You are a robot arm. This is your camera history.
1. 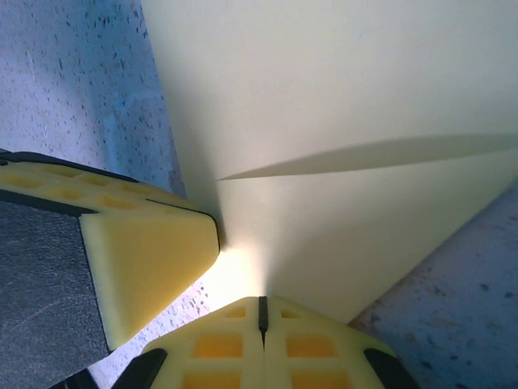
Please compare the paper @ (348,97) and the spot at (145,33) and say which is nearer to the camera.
paper @ (348,97)
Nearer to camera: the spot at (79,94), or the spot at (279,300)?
spot at (279,300)
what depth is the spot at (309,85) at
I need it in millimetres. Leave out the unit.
67
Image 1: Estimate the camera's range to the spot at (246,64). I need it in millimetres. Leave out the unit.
78
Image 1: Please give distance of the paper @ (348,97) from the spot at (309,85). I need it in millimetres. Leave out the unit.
10
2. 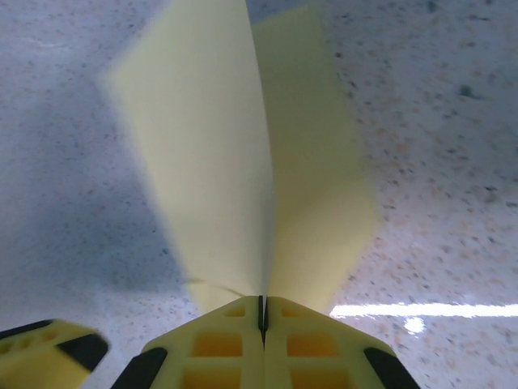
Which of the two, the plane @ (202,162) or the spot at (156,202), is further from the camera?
spot at (156,202)
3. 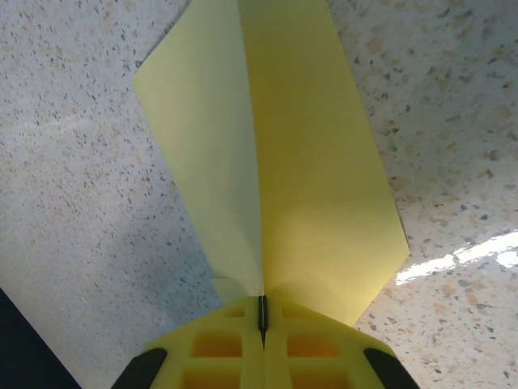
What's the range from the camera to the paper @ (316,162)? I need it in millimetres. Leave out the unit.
107
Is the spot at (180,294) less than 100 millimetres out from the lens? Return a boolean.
false
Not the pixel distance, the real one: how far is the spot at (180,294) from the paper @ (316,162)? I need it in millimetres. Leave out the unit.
143
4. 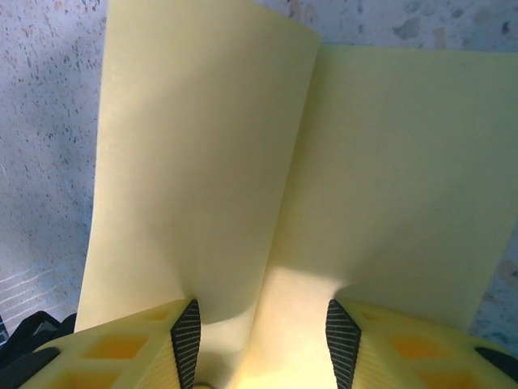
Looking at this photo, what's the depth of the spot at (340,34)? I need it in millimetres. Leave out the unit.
69
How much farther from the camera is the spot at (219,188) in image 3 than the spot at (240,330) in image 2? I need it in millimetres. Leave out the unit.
69
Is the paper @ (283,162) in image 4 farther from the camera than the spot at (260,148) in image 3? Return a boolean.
false
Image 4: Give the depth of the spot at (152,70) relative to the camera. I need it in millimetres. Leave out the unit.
69
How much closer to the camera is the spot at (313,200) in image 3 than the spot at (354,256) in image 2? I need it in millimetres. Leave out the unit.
29
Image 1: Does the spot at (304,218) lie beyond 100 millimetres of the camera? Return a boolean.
false
